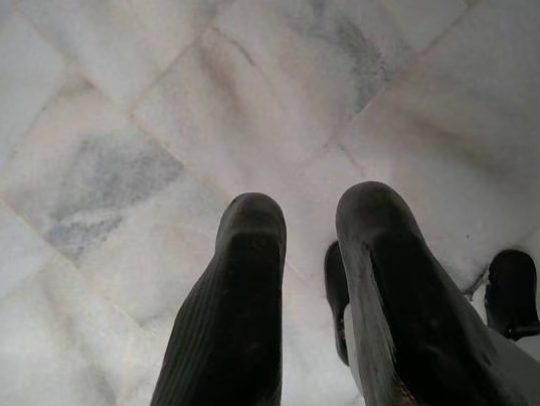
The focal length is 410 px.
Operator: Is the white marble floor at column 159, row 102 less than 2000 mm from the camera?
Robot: yes
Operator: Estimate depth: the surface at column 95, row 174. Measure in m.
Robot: Its depth is about 0.692 m.
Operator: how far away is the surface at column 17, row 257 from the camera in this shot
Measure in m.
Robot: 0.709 m, roughly.
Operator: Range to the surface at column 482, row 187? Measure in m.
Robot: Approximately 0.635 m.
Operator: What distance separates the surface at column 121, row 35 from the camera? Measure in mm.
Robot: Close to 682 mm.
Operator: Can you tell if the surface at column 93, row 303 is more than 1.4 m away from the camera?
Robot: no
